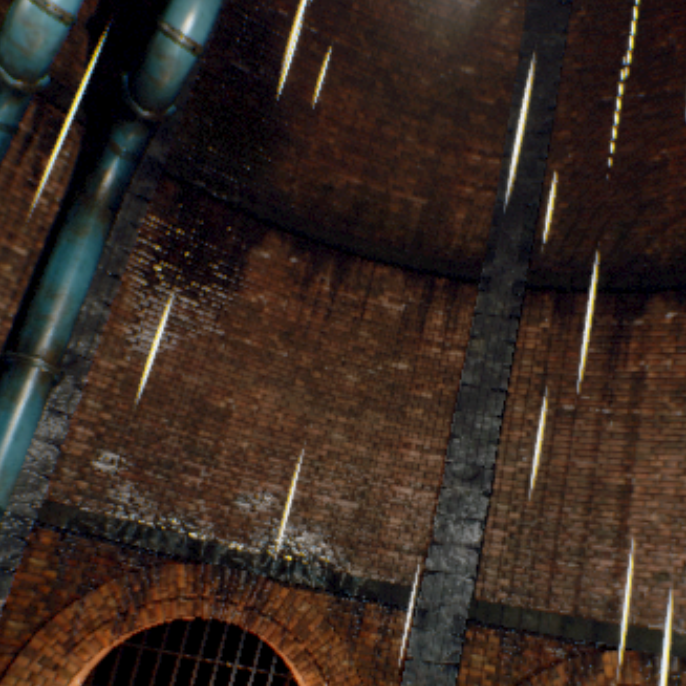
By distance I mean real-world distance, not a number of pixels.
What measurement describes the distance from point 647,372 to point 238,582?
6179mm

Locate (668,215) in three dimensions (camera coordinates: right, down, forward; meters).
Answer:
(4.77, -1.81, 9.93)

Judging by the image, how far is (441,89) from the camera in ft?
37.6

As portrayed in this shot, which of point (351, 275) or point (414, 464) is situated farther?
point (351, 275)

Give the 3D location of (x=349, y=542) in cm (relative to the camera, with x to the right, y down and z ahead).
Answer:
(9, 274, 886)

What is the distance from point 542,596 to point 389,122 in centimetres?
763

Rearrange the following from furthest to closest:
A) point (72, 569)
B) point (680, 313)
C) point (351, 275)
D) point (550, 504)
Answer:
point (351, 275) > point (680, 313) > point (550, 504) > point (72, 569)

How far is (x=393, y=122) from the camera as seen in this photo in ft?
37.4

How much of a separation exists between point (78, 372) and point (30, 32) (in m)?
3.51

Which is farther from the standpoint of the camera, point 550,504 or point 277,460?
point 277,460

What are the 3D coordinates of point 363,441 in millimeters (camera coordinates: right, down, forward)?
(318, 1440, 9480)

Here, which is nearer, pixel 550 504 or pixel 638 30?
pixel 550 504

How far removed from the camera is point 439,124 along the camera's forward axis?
11.4 meters

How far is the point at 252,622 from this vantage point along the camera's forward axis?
329 inches

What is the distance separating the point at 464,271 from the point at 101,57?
18.5 ft

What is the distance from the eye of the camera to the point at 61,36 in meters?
7.45

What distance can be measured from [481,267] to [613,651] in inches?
231

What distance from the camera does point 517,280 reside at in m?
10.2

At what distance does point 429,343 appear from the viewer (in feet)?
33.2

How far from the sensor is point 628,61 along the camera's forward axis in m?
10.8

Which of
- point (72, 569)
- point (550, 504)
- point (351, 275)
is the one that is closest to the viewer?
point (72, 569)

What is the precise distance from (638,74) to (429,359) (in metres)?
5.35

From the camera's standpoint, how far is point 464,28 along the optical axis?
11.5 metres
